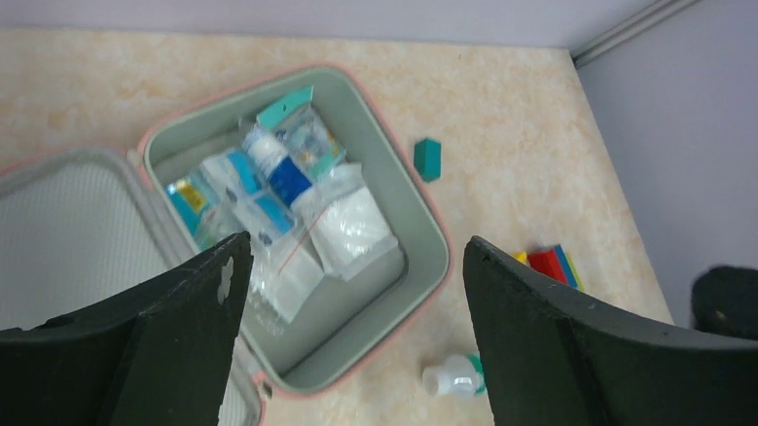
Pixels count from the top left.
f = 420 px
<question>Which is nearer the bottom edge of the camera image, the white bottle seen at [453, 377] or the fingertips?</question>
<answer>The white bottle seen at [453, 377] is nearer the bottom of the camera image than the fingertips.</answer>
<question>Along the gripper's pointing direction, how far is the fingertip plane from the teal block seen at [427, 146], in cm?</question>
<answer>About 30.8cm, forward only.</answer>
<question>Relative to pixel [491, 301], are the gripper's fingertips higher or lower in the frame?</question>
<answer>The gripper's fingertips are higher in the frame.</answer>
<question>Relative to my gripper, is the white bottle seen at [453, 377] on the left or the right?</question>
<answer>right</answer>
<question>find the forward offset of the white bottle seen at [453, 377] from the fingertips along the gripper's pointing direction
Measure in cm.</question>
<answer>5.5cm in the pointing direction.</answer>
